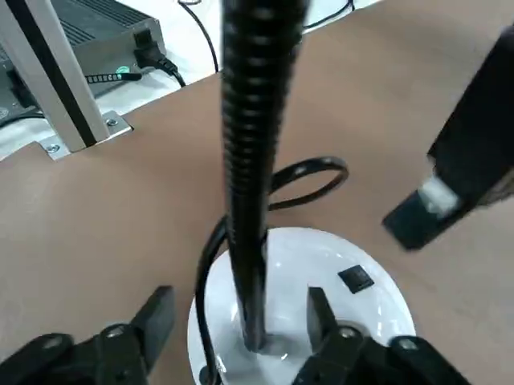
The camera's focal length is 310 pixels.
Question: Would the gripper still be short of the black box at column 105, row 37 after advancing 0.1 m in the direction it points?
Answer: yes

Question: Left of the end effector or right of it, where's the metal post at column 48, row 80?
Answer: left

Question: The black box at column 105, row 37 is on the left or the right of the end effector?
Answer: left

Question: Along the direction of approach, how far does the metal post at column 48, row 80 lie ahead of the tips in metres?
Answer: 0.111 m

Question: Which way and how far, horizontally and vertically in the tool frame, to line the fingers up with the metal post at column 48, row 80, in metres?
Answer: left 0.165 m, up 0.133 m

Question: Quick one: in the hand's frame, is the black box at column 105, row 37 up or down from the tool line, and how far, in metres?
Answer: up 0.212 m

